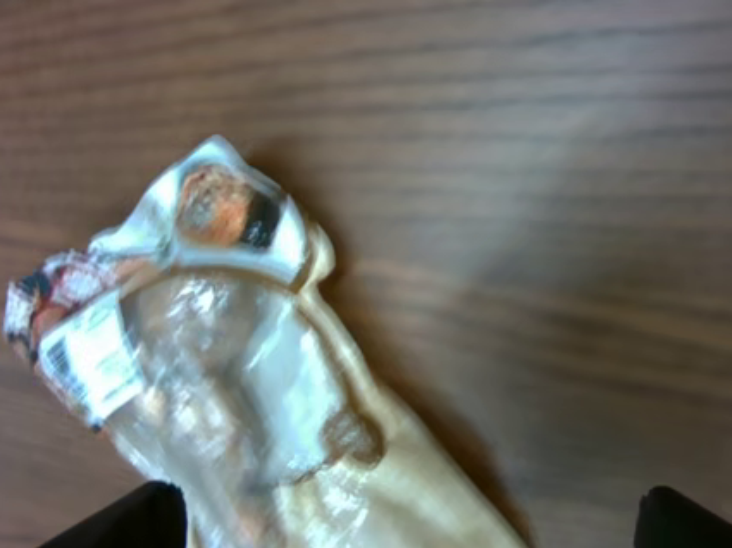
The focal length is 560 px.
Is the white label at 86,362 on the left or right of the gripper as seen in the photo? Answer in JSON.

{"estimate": "left"}

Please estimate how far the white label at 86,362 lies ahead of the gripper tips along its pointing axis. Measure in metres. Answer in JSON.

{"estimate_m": 0.102}

